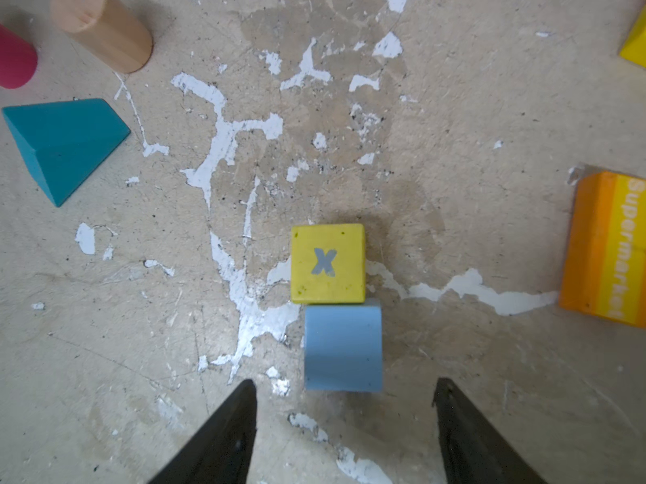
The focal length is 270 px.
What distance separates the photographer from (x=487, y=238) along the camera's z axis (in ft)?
0.413

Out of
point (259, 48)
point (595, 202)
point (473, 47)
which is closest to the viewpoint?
point (595, 202)

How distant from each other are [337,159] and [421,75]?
0.199 feet

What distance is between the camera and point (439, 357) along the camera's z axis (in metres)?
0.125

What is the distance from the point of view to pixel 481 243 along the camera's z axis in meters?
0.126

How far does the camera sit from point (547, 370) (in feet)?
0.382

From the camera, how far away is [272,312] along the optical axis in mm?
140

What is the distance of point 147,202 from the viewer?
0.518 feet

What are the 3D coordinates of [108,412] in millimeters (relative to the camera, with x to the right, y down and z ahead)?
(-110, 82, 150)

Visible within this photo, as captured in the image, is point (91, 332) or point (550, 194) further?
point (91, 332)

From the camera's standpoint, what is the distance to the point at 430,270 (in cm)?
12.9

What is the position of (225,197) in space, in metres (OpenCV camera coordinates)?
(-0.051, -0.022, 0.150)

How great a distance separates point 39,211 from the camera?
0.169 metres

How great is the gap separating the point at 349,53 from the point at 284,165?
6.8cm

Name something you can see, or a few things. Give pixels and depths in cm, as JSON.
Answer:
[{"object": "pale blue block", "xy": [343, 348], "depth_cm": 10.6}, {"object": "teal house-shaped block", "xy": [66, 144], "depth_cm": 14.5}]

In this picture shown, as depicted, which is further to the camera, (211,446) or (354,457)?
(354,457)

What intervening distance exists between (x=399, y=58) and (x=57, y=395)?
24.6 cm

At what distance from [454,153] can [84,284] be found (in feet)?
0.679
